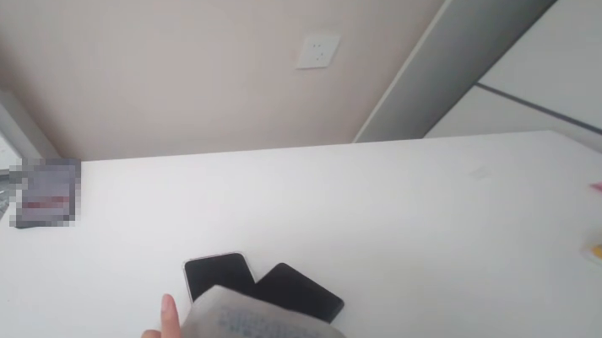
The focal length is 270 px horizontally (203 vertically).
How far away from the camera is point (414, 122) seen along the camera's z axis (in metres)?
0.928

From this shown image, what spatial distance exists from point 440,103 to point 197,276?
0.820m

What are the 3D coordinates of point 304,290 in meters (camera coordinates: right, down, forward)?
(0.004, 0.156, 0.270)

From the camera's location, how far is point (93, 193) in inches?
12.96

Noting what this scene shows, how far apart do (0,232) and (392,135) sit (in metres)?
1.003

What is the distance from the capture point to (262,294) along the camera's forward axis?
0.250m

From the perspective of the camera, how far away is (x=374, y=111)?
1.002 metres

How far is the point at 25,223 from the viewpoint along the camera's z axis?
0.845ft

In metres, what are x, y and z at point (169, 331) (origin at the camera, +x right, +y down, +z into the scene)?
(-0.088, 0.157, 0.163)

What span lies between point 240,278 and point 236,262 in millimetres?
23

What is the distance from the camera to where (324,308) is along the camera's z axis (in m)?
0.261

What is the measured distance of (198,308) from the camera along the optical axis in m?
0.219

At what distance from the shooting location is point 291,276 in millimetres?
281

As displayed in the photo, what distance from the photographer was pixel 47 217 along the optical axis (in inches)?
10.73

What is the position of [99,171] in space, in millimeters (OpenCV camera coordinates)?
(-313, 1, 355)

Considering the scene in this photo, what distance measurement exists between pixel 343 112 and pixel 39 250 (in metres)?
0.889
